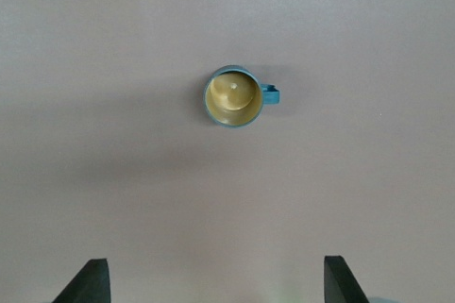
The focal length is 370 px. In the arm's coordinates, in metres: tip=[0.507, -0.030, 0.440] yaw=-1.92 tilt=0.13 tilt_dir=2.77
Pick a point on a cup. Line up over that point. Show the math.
Cup: pixel (235, 96)
Where the gripper would land: (232, 101)
Offset right in the picture ≈ 0.006 m
Offset up in the picture ≈ 0.007 m
Picture right, in the arm's axes = (cos(yaw), sin(yaw)) = (cos(-1.92), sin(-1.92)) = (-0.342, -0.940)
Picture up, in the arm's axes = (-sin(yaw), cos(yaw)) = (0.940, -0.342)
Move = offset right * picture right + offset up * picture up = 0.006 * (-0.342, -0.940) + 0.007 * (0.940, -0.342) = (0.005, -0.008) m
Target = tip + move = (0.507, -0.030) + (0.005, -0.008) = (0.512, -0.038) m
Length of the move = sqrt(0.005^2 + (-0.008)^2) = 0.009 m
Lined up to begin with (within 0.02 m)? 0.009 < 0.02, so yes
